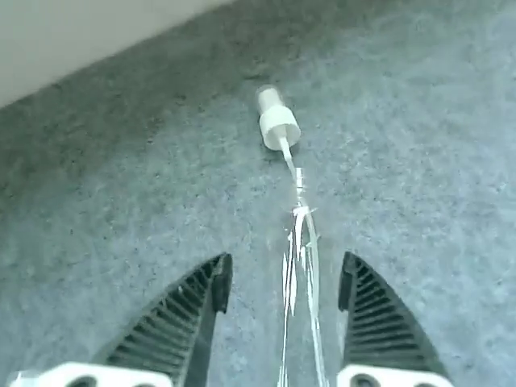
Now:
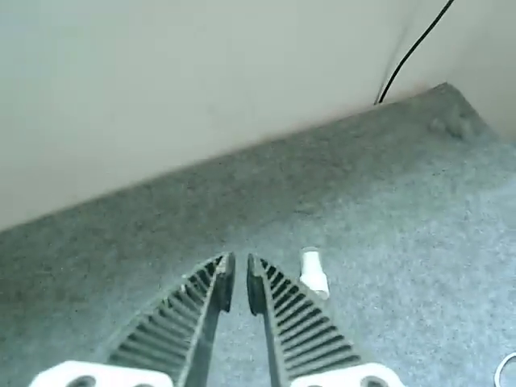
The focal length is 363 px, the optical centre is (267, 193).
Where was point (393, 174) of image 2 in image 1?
[369, 16]
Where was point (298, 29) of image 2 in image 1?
out of view
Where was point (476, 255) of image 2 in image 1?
[490, 84]
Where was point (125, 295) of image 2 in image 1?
[32, 210]
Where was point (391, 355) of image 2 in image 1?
[393, 218]
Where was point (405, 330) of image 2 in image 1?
[409, 185]
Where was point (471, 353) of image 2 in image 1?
[503, 197]
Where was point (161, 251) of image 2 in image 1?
[77, 152]
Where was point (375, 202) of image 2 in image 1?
[349, 51]
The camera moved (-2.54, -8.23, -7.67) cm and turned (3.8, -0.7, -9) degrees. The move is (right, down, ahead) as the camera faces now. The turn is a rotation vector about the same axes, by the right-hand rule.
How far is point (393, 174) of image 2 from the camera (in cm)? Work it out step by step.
In image 1: (369, 16)
Lens distortion: small
Corrected for the turn = (369, 16) rotated by (-3.8, 0.7, 9) degrees = (395, 62)
Parallax in y = 62 − 174 = -112 px
Pixels from centre = 62 − 193 = -131 px
Depth = (focal length × move down − pixels from centre × move ahead) ÷ parallax = (363 × (-8.23) − (-131) × (-7.67)) ÷ (-112) = (-2987.49 − 1004.77) ÷ (-112) = -3992.26 ÷ (-112) = 35.6 cm
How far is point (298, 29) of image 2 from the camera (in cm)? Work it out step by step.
In image 1: out of view, so can't triangulate
Depth ≈ 32.8 cm
